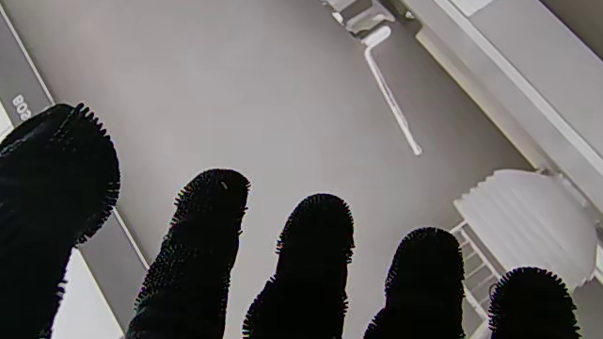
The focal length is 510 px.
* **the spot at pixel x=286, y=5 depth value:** 51 centimetres
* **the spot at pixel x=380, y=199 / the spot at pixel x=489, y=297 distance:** 11 centimetres
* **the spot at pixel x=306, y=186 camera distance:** 46 centimetres
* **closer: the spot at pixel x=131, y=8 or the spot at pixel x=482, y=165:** The spot at pixel x=482, y=165
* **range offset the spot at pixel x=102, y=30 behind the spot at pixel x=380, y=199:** 7 centimetres
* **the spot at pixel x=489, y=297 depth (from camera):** 43 centimetres
